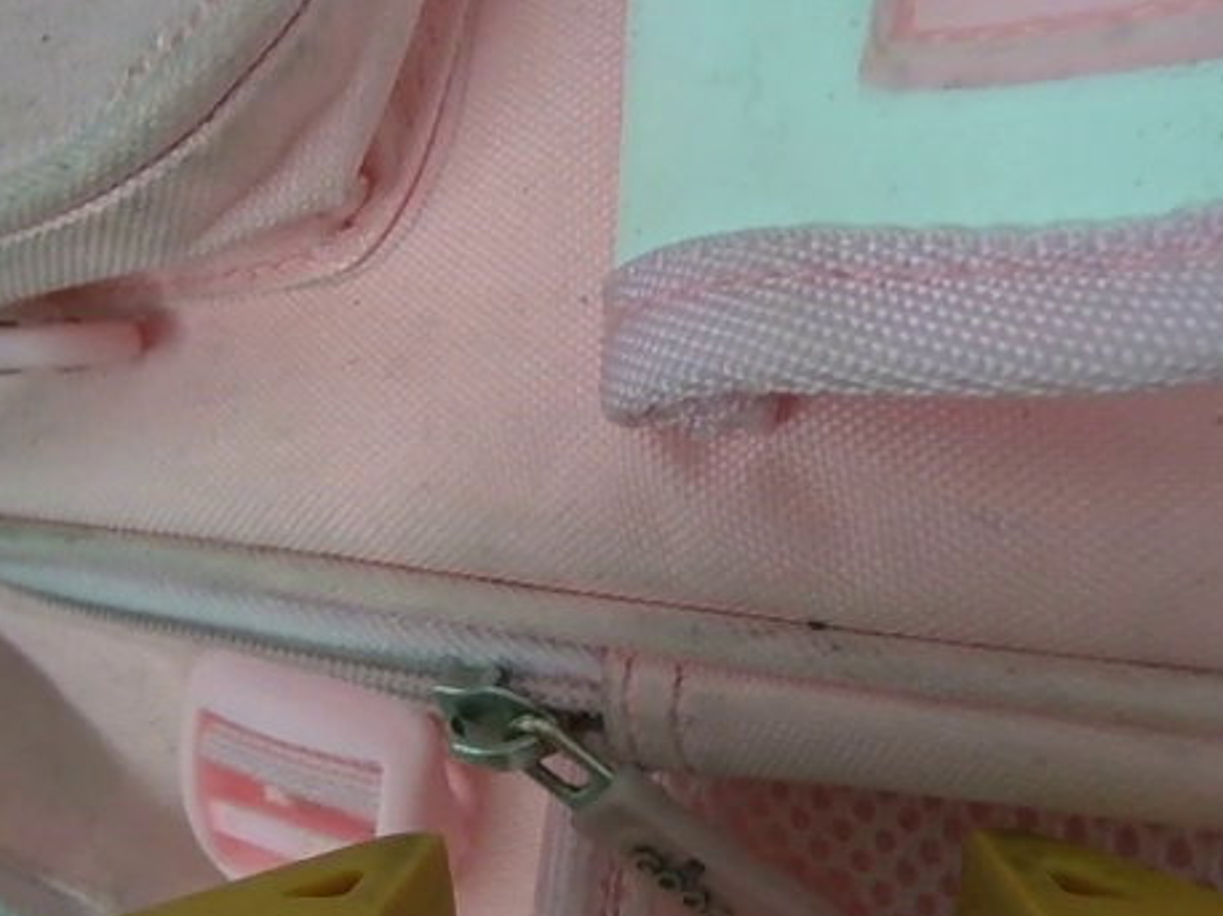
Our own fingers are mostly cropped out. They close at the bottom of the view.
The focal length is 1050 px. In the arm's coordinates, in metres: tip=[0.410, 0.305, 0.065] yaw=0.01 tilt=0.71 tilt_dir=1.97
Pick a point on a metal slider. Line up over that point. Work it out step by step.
Metal slider: pixel (490, 727)
Spot straight below the gripper: (706, 880)
Gap right in the image ≈ -0.019 m
Gap up in the image ≈ 0.013 m
Image right, in the arm's axes = (cos(yaw), sin(yaw)) = (cos(0.01), sin(0.01)) = (1.000, 0.010)
Image up, in the arm's axes = (-sin(yaw), cos(yaw)) = (-0.010, 1.000)
Move = gap right × image right + gap up × image up = -0.019 × (1.000, 0.010) + 0.013 × (-0.010, 1.000) = (-0.019, 0.013) m
New position = tip + move = (0.410, 0.305) + (-0.019, 0.013) = (0.391, 0.318) m
Length of the move = √((-0.019)² + 0.013²) = 0.023 m
Lined up already (within 0.02 m)? 0.023 ≥ 0.02, so no
